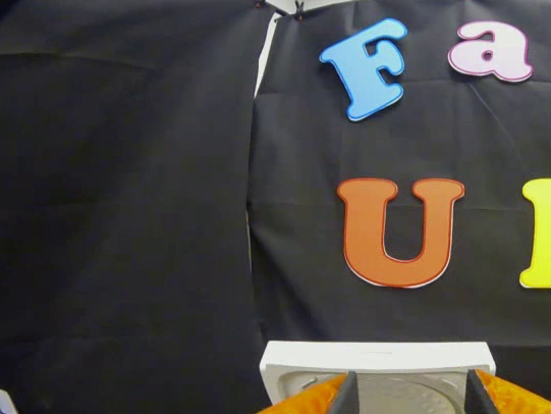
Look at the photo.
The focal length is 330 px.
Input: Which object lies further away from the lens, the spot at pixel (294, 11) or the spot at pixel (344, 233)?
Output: the spot at pixel (294, 11)
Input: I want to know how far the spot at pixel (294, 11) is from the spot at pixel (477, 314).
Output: roughly 118.3 centimetres
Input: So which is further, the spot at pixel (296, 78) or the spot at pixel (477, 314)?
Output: the spot at pixel (296, 78)
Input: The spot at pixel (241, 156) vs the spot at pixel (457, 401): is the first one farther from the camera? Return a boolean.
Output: true
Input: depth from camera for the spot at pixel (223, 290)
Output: roughly 81.6 centimetres
